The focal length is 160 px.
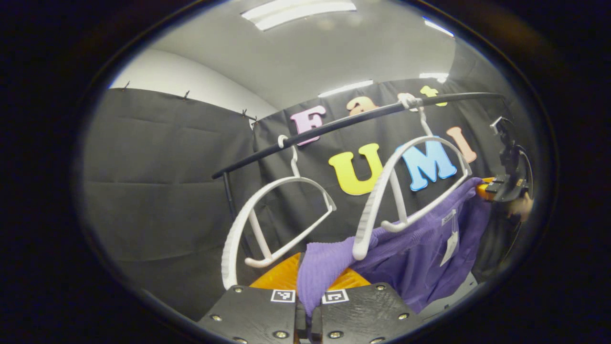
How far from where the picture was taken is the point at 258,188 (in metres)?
1.020

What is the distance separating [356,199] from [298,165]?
1.494ft

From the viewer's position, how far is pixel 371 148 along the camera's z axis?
858 mm

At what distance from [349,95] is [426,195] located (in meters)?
0.975

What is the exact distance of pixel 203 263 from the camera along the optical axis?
495 mm

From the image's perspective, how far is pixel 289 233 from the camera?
0.859 m

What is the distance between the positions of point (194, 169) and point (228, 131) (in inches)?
18.77

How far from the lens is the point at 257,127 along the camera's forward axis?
122.5cm

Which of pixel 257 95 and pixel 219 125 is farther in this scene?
pixel 257 95

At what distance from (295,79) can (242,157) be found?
6.417ft

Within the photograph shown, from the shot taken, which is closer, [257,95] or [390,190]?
[390,190]

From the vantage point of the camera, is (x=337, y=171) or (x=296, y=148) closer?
(x=337, y=171)

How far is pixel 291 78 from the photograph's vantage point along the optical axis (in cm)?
203.4

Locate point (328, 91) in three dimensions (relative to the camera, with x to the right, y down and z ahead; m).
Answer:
(0.436, -1.809, 2.537)

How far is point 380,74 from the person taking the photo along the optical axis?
2027 mm

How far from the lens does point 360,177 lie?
84.2cm

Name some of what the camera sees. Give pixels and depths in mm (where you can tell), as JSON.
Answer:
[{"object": "purple knit garment", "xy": [410, 258]}, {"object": "black rail", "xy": [334, 124], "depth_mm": 250}, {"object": "white hanger", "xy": [410, 186]}, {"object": "paper tag", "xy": [450, 248]}]

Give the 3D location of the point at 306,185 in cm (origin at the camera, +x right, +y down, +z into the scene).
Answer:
(0.6, 8.0, 91.4)
